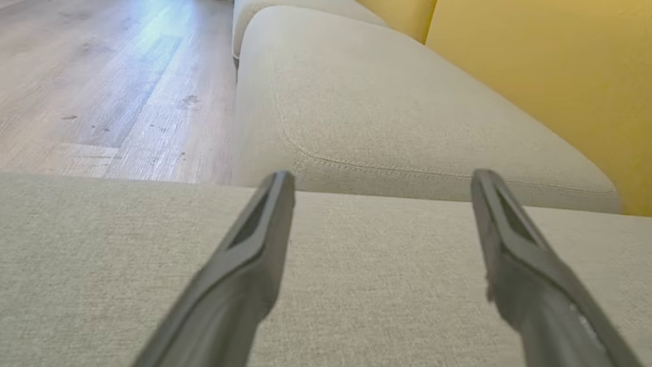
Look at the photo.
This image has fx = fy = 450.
Query: Where along the depth axis is the point at column 459, row 318, counting from the camera (meters)?
Result: It's 0.256 m away.
Query: Not the pixel distance, the real one: how far is the point at column 185, row 92 from the grey sofa seat seen at column 380, row 110 (meters)?
Result: About 1.081 m.
Query: dist the point at column 604, row 261 to the point at column 152, row 147 (meters)?
Result: It comes to 1.059 m.
Query: Find the depth of the grey sofa seat seen at column 380, row 110. (in meters)
Result: The depth is 0.642 m.
Query: What's the camera's distance to the point at column 114, row 187 (meters)?
Result: 0.339 m.
Query: Q: distance between the point at column 115, row 249 and the point at column 459, row 318 (meters)?
Result: Looks like 0.196 m.
